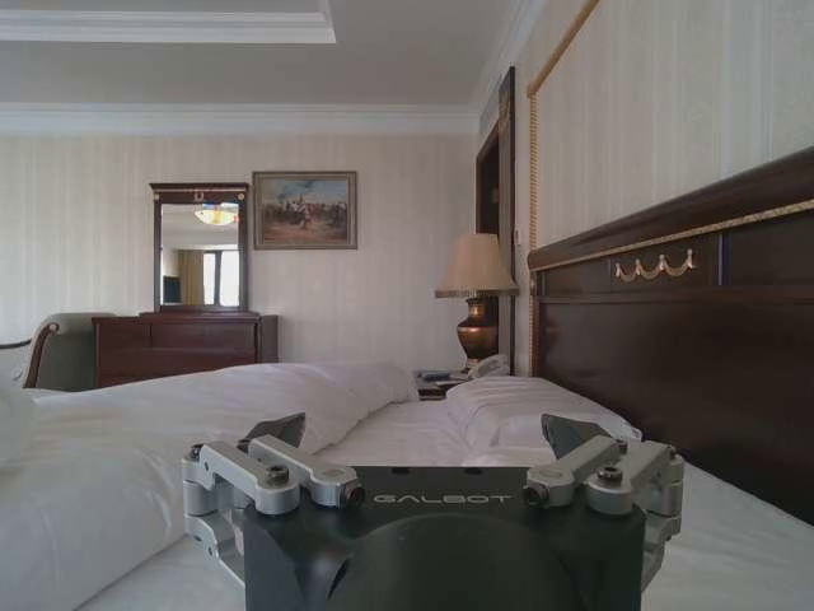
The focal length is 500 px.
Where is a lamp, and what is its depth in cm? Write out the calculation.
Pixel: (476, 274)
Endpoints: (455, 241), (496, 339)
Apparent span = sqrt((496 - 455)^2 + (339 - 241)^2) = 106 px
True span: about 55.6 cm
Depth = focal length * true span / apparent span = 500 * 55.6 / 106 = 262.3 cm
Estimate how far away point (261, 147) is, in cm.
384.3
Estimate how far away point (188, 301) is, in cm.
382.1
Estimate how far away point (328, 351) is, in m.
3.871
